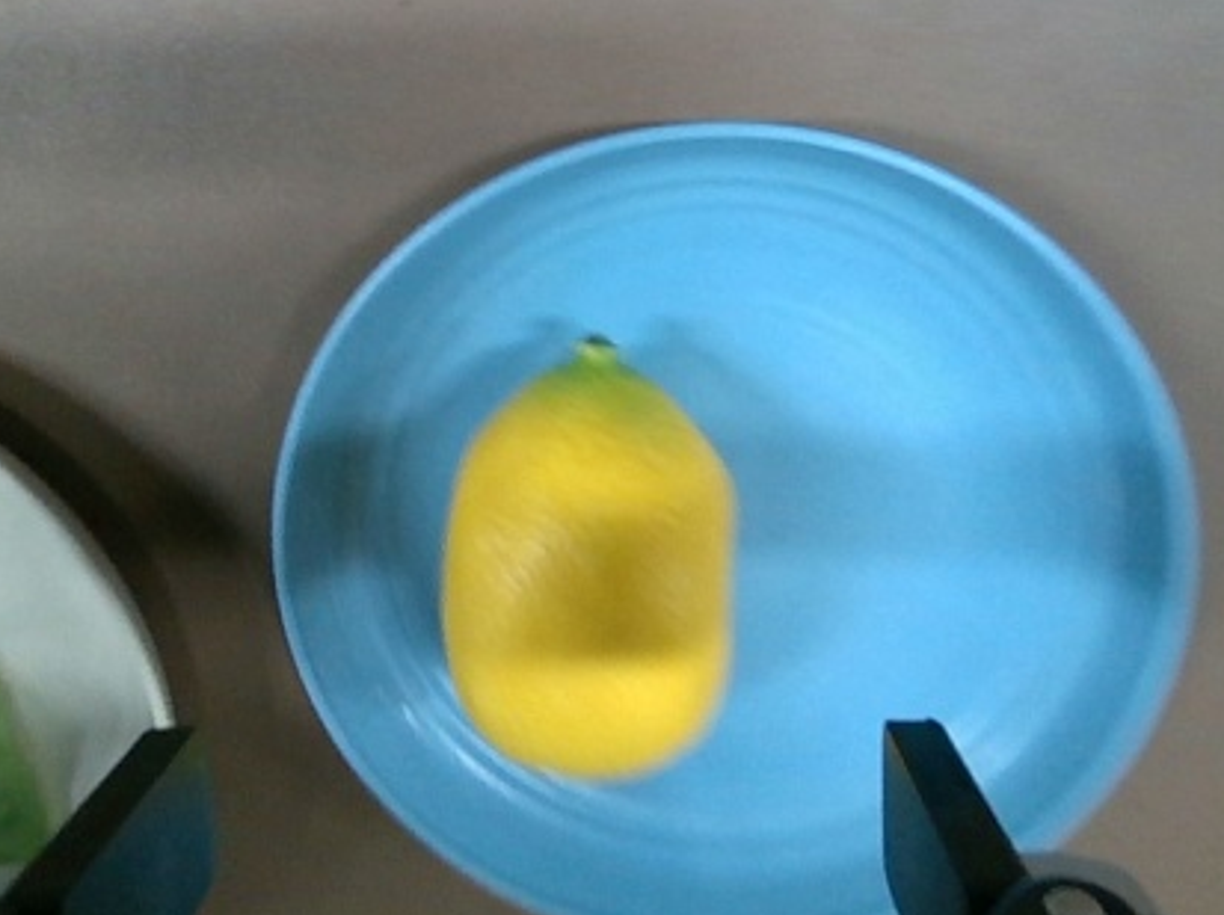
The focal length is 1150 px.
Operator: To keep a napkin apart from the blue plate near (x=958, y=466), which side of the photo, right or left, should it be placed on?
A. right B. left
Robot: B.
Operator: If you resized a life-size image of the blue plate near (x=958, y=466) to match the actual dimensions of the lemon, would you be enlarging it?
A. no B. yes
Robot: A.
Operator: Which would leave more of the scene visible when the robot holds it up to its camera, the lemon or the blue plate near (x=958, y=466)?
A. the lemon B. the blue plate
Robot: A.
